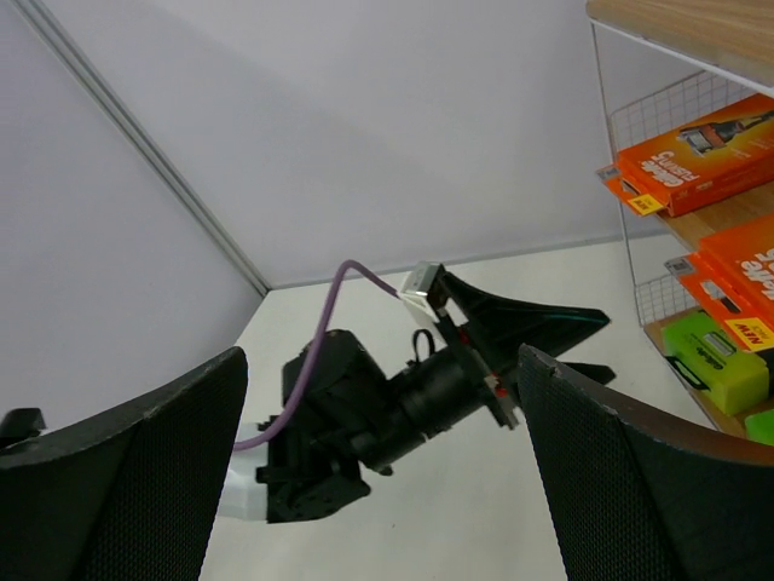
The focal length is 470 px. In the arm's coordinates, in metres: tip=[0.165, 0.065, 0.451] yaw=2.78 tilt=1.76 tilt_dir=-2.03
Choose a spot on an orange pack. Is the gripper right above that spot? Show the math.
Orange pack: pixel (714, 157)
Spot straight below the gripper: below the picture
Gap right in the picture ≈ 0.237 m
Gap up in the picture ≈ 0.279 m
Picture right, in the arm's axes = (cos(yaw), sin(yaw)) = (cos(2.78), sin(2.78)) = (-0.935, 0.354)
Picture up, in the arm's axes = (-sin(yaw), cos(yaw)) = (-0.354, -0.935)
Move = gap right * picture right + gap up * picture up = 0.237 * (-0.935, 0.354) + 0.279 * (-0.354, -0.935) = (-0.320, -0.177) m
Target = tip + move = (0.165, 0.065) + (-0.320, -0.177) = (-0.155, -0.112) m
Distance to move = sqrt((-0.320)^2 + (-0.177)^2) = 0.366 m
Lined up (within 0.02 m)? 0.366 >= 0.02, so no
